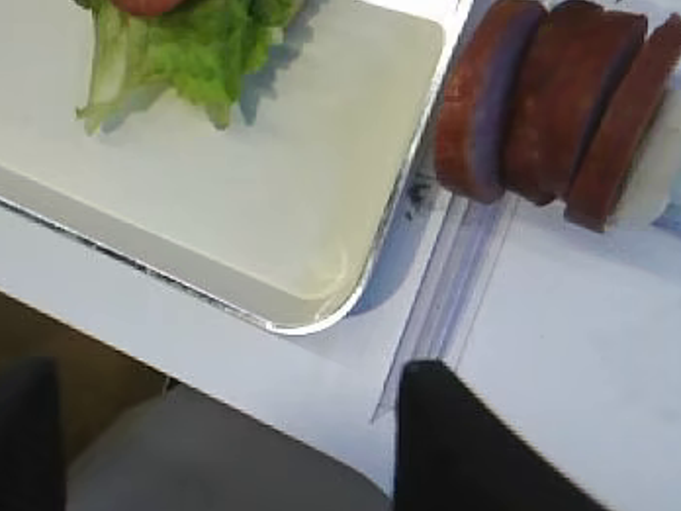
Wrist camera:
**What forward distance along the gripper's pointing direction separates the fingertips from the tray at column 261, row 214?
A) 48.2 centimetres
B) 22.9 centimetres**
B

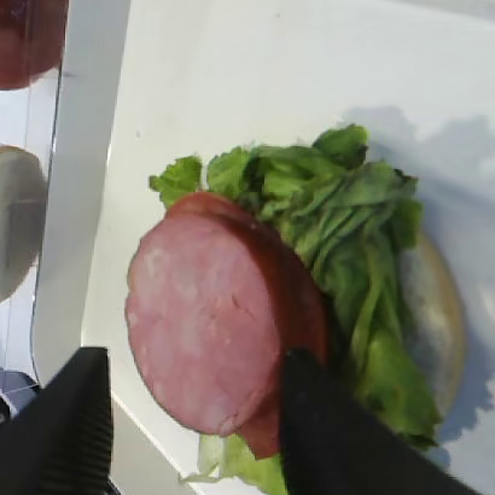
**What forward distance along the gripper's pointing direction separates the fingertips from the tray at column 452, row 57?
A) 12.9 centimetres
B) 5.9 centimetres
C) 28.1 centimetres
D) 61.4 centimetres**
B

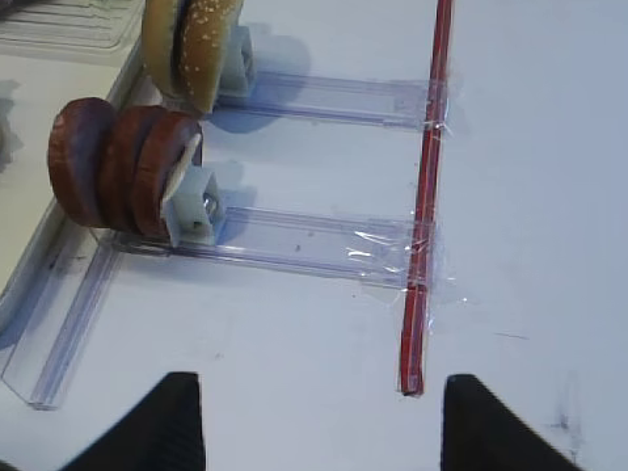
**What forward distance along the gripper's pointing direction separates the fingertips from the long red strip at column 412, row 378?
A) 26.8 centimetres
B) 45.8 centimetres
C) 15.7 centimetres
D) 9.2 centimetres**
C

